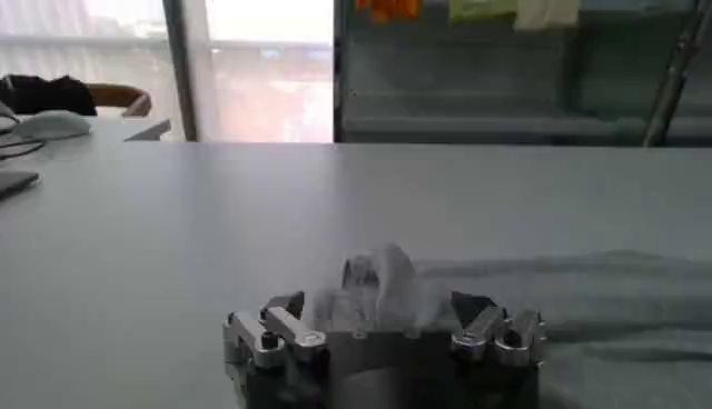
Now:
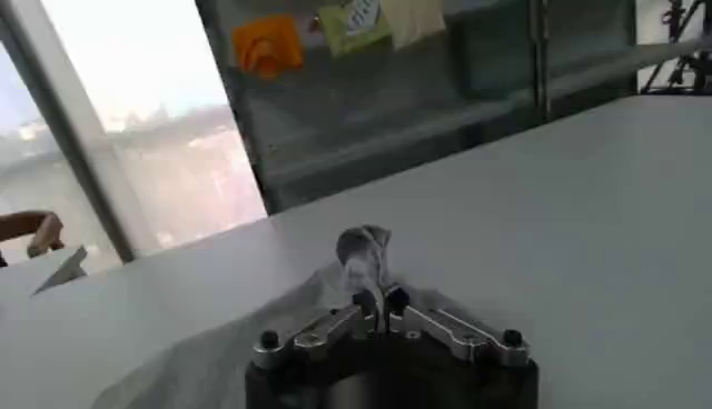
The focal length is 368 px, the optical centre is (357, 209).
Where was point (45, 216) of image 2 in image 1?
[140, 94]
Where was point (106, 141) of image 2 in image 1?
[208, 47]
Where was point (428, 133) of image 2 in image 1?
[516, 129]
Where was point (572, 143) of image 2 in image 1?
[682, 172]
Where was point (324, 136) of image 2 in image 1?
[409, 100]
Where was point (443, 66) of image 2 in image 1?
[555, 68]
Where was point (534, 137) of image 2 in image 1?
[638, 155]
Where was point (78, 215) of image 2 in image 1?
[164, 103]
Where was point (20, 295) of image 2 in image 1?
[106, 137]
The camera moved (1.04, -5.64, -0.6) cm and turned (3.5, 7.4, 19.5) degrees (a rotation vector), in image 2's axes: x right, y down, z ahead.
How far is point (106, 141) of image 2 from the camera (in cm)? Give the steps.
In image 1: (208, 47)
Lens distortion: small
With the camera's turn undone = (208, 47) rotated by (-3.5, -7.4, -19.5) degrees = (108, 132)
Shift in y = 132 - 141 = -9 px, too small to triangulate
Depth ~ 152.6 cm
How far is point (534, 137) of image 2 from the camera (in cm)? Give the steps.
In image 1: (638, 155)
Lens distortion: small
With the camera's turn undone = (638, 155) rotated by (-3.5, -7.4, -19.5) degrees = (540, 106)
Shift in y = 106 - 137 = -31 px
Pixels from centre = 106 - 209 = -103 px
Depth = (focal length * move down - pixels from centre * move ahead) / shift = (368 * (-5.64) - (-103) * (-0.6)) / (-31) = (-2075.52 - 61.8) / (-31) = -2137.32 / (-31) = 68.9 cm
